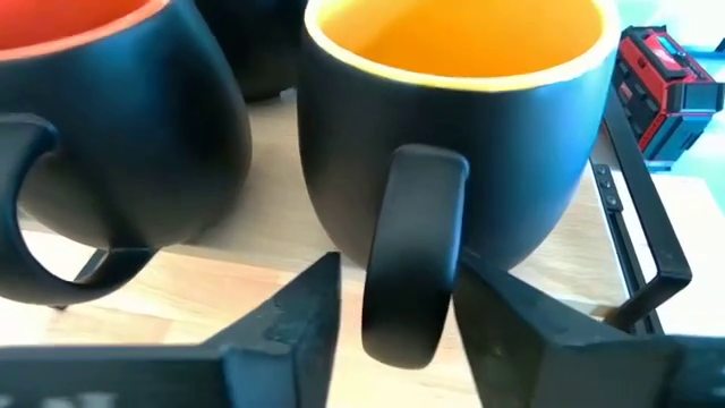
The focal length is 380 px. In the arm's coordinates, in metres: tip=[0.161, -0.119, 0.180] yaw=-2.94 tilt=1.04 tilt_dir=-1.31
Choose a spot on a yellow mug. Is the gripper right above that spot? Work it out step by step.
Yellow mug: at (454, 102)
Going straight down, the gripper lands at: (399, 267)
Offset right in the image: about 0.016 m
Offset up in the image: about 0.022 m
Image right, in the arm's axes = (cos(yaw), sin(yaw)) = (cos(-2.94), sin(-2.94)) = (-0.980, -0.200)
Image up, in the arm's axes = (-sin(yaw), cos(yaw)) = (0.200, -0.980)
Move = offset right * image right + offset up * image up = 0.016 * (-0.980, -0.200) + 0.022 * (0.200, -0.980) = (-0.011, -0.025) m
New position = tip + move = (0.161, -0.119) + (-0.011, -0.025) = (0.150, -0.144) m
Length of the move = sqrt((-0.011)^2 + (-0.025)^2) = 0.027 m
Lined up (within 0.02 m)? 0.027 >= 0.02, so no
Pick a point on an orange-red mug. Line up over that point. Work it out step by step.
Orange-red mug: at (113, 135)
Going straight down, the gripper lands at: (399, 267)
Offset right in the image: about -0.091 m
Offset up in the image: about 0.040 m
Image right, in the arm's axes = (cos(yaw), sin(yaw)) = (cos(-2.94), sin(-2.94)) = (-0.980, -0.200)
Image up, in the arm's axes = (-sin(yaw), cos(yaw)) = (0.200, -0.980)
Move = offset right * image right + offset up * image up = -0.091 * (-0.980, -0.200) + 0.040 * (0.200, -0.980) = (0.097, -0.021) m
New position = tip + move = (0.161, -0.119) + (0.097, -0.021) = (0.258, -0.140) m
Length of the move = sqrt(0.097^2 + (-0.021)^2) = 0.099 m
Already lined up (within 0.02 m)? 0.099 >= 0.02, so no
